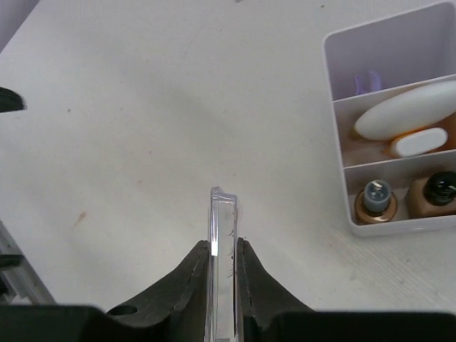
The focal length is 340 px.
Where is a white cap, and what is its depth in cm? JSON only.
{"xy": [418, 143], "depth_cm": 24.3}
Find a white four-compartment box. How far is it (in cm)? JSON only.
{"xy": [447, 40], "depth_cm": 25.5}
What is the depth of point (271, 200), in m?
0.392
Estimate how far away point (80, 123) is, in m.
0.524
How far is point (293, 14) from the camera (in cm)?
43.6
